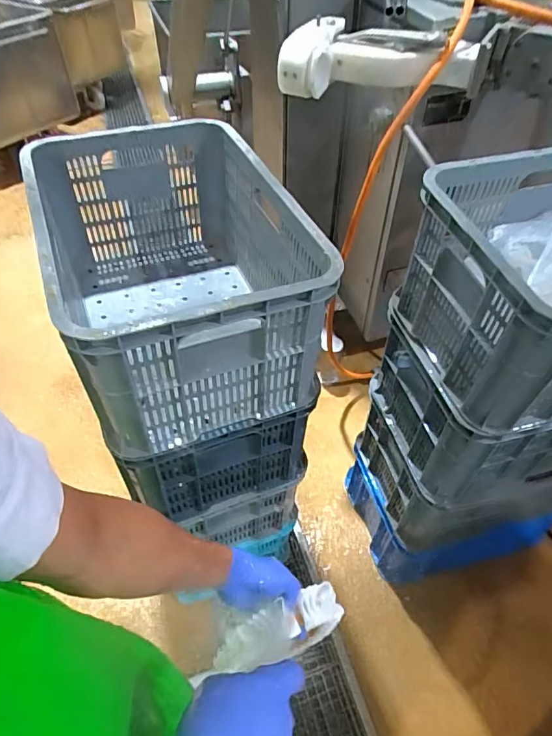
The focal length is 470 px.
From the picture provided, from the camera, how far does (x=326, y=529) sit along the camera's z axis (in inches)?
56.44

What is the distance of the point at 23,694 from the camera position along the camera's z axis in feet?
0.820

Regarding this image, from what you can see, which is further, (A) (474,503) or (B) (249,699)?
(A) (474,503)

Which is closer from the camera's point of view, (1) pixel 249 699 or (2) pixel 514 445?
(1) pixel 249 699

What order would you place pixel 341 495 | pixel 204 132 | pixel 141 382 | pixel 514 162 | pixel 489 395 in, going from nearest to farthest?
pixel 141 382 → pixel 489 395 → pixel 514 162 → pixel 204 132 → pixel 341 495

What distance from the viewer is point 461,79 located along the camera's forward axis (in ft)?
3.171

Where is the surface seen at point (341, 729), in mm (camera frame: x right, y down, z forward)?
(156, 874, 1098)

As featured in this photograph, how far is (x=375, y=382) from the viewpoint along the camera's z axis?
1.141 meters

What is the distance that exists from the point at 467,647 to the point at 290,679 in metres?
1.072

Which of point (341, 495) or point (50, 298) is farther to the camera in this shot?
point (341, 495)

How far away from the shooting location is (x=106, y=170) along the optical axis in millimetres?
932

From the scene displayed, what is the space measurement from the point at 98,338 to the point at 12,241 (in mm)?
2424

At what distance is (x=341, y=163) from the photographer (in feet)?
4.681

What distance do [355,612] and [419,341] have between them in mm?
830

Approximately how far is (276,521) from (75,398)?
1.093 metres

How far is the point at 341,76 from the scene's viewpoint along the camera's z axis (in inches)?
40.20

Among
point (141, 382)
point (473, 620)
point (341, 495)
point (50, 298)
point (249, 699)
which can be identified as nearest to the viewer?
point (249, 699)

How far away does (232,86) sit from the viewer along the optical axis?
2.346 meters

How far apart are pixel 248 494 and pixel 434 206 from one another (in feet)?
2.030

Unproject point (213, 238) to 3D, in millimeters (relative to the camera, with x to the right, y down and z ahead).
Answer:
(-142, -287, 1070)

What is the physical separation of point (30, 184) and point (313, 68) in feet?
1.812

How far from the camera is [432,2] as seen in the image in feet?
3.874

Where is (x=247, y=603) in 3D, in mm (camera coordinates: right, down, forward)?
(-37, 307, 597)
